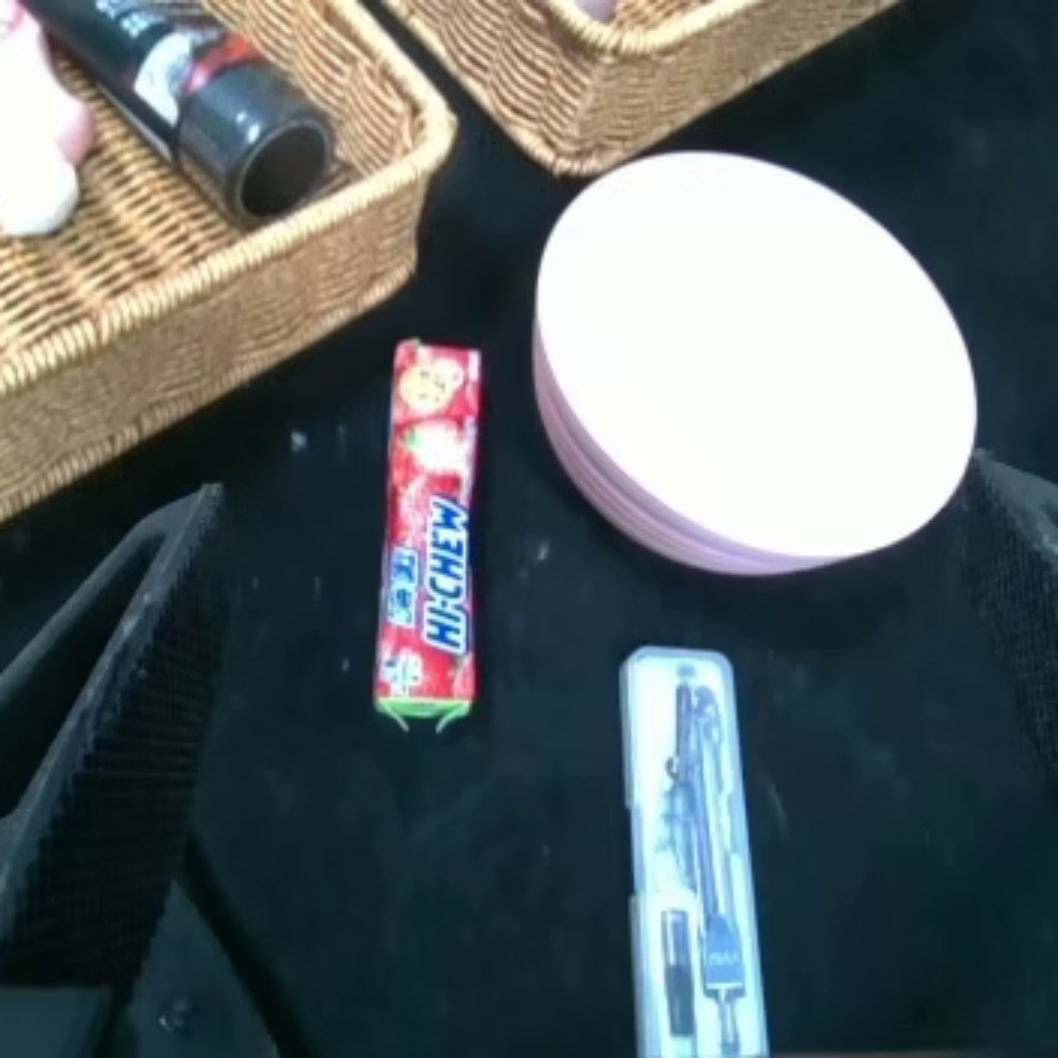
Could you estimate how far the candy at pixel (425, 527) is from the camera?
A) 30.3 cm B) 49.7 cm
A) 30.3 cm

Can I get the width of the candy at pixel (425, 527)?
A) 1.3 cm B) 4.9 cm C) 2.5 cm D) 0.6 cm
C) 2.5 cm

